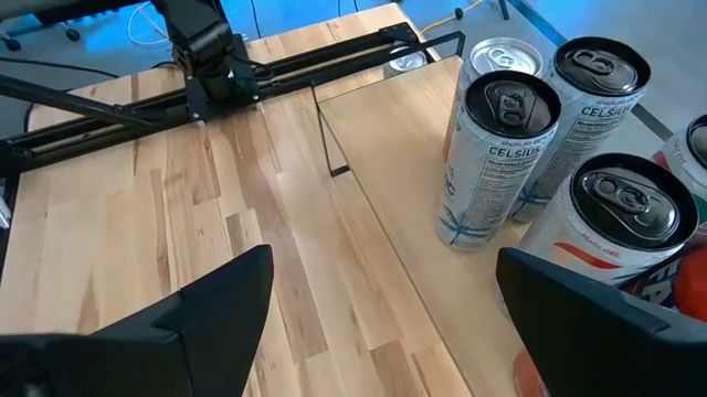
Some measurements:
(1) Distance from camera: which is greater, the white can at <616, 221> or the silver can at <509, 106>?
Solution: My answer is the silver can.
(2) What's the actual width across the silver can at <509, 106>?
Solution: 5.4 centimetres or so.
